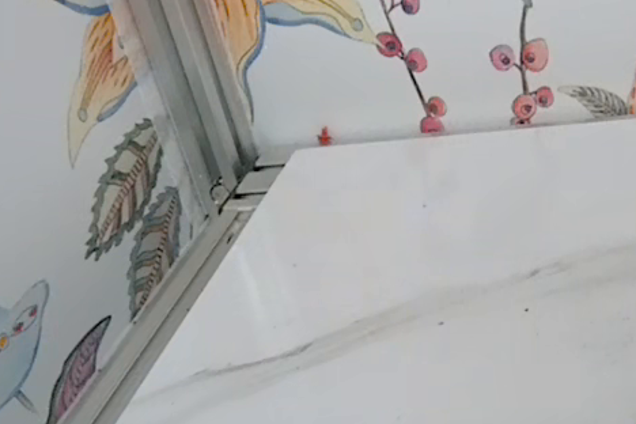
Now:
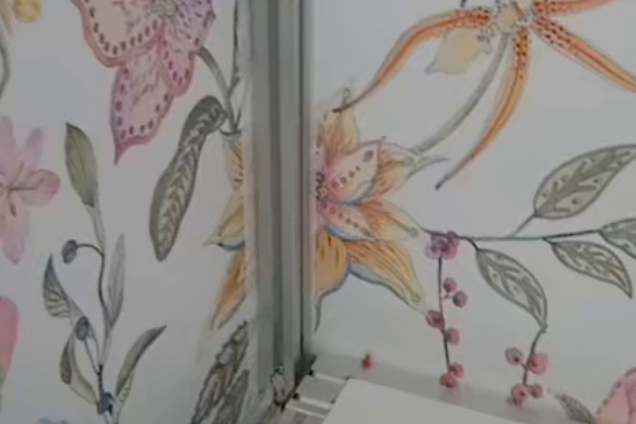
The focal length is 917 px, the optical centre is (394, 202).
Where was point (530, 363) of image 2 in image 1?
[526, 59]
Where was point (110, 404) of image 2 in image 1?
out of view
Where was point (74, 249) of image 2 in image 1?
out of view
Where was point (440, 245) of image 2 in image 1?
out of view
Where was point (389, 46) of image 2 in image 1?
out of view
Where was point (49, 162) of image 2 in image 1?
out of view
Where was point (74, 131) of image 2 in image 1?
out of view
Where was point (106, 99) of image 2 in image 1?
out of view
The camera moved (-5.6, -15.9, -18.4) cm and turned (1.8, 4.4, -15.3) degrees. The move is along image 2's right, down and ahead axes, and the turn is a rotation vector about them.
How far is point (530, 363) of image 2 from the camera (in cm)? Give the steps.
Same point in image 1: (526, 59)
Lens distortion: small, but non-square pixels can throw off triangulation
Depth ≈ 70.4 cm
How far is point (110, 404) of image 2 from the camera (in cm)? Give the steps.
Same point in image 1: out of view, so can't triangulate
Depth ≈ 55.0 cm
